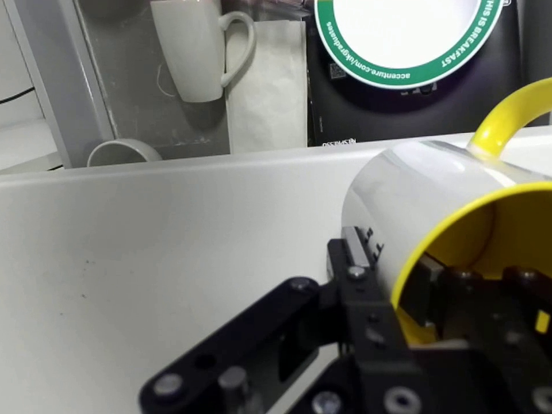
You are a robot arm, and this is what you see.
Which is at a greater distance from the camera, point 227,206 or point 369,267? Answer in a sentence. Point 227,206 sits farther back.
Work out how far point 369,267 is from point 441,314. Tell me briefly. roughly 0.03m
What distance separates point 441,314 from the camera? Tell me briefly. Approximately 0.13m.
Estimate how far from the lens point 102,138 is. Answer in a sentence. Its depth is about 0.53m.
